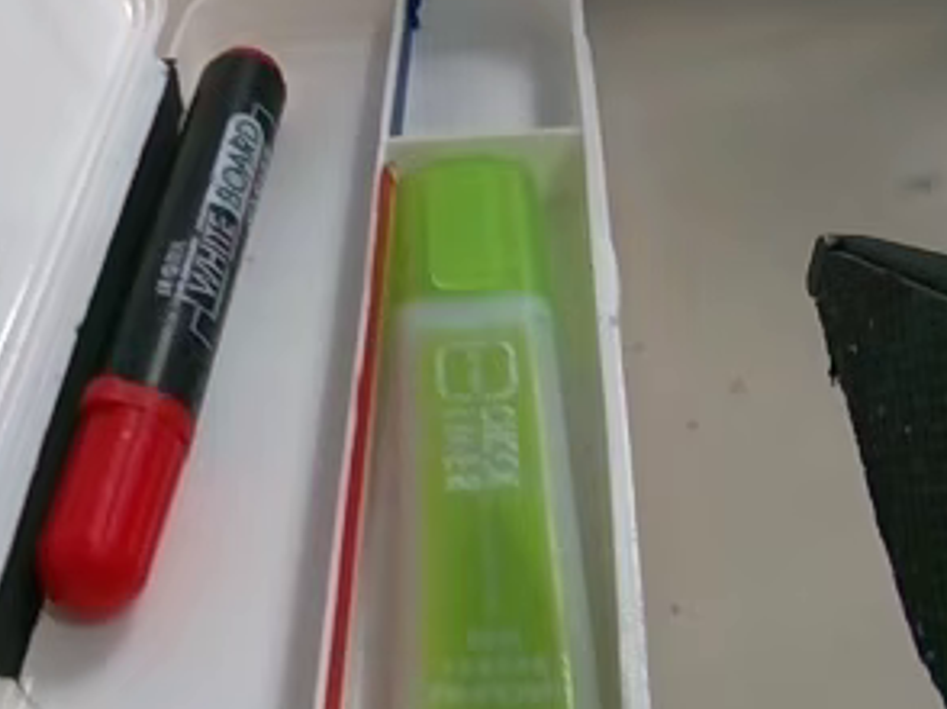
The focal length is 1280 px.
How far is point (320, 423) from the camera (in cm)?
20.7
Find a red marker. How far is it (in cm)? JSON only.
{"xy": [101, 533], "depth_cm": 17.9}
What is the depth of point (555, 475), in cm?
18.6
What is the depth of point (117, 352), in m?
0.201
